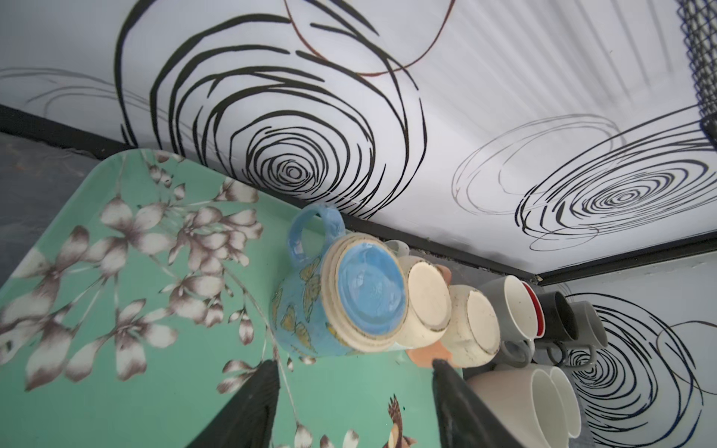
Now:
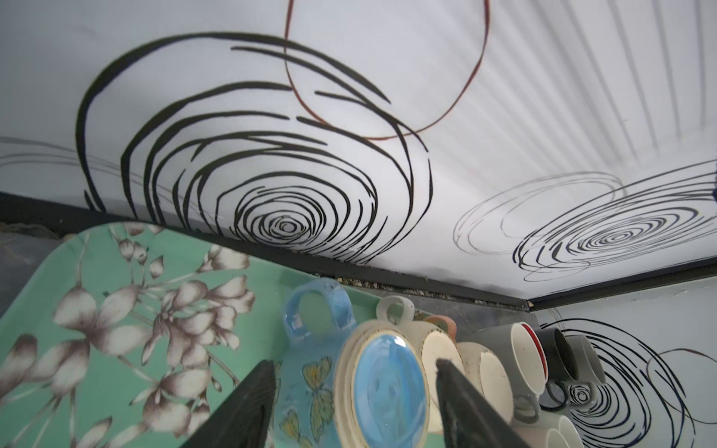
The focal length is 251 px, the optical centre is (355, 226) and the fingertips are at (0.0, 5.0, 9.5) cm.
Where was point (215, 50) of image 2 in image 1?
out of view
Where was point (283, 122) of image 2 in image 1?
[285, 56]
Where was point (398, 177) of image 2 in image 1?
[392, 118]
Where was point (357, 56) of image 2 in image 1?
out of view
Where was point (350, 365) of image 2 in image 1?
[336, 257]
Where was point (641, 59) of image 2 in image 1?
out of view
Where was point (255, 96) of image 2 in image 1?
[260, 29]
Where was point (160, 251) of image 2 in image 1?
[183, 179]
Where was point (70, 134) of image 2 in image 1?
[110, 67]
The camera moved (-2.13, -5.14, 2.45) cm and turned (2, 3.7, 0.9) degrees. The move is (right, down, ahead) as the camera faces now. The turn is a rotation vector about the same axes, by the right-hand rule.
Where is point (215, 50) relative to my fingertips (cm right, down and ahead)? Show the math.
In image 1: out of view, so can't triangulate
Depth by eye ~ 13.9 cm
Right of the camera ~ -7.8 cm
Down from the camera ~ -9.1 cm
Offset = (right, down, depth) - fingertips = (-7.8, -9.1, 13.9) - (0.0, 5.0, 9.5) = (-7.8, -14.1, 4.4) cm
Between the fingers? no
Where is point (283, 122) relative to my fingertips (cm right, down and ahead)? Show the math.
In image 1: (285, 56)
Lens distortion: small, but non-square pixels can throw off triangulation
Depth by eye ~ 18.0 cm
Right of the camera ~ -5.2 cm
Down from the camera ~ -7.0 cm
Offset = (right, down, depth) - fingertips = (-5.2, -7.0, 18.0) - (0.0, 5.0, 9.5) = (-5.2, -12.0, 8.5) cm
Between the fingers? no
